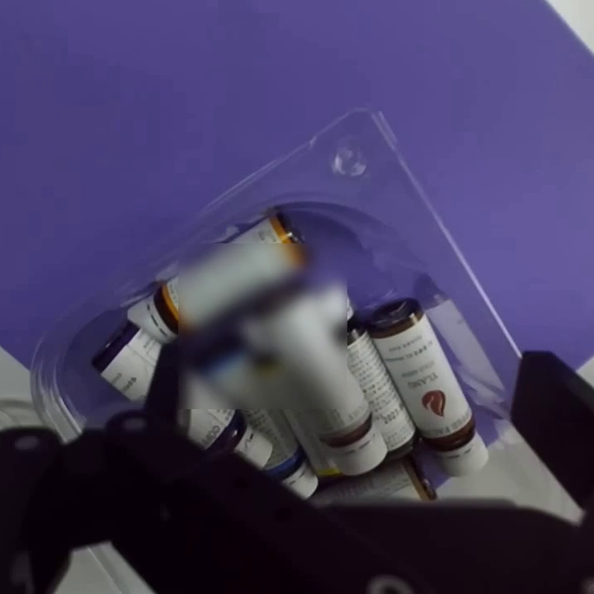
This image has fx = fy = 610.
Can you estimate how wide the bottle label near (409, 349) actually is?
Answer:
0.024 m.
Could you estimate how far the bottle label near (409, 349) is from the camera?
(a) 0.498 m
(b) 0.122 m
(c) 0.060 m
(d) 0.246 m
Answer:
d
